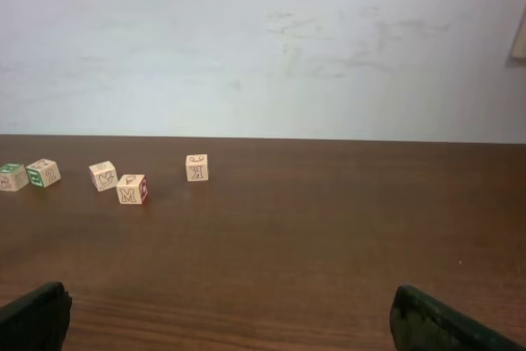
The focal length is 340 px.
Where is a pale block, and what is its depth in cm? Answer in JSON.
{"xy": [42, 169], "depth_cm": 48.8}
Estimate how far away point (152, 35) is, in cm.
56.4
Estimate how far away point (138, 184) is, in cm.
43.6
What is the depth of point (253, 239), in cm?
37.9
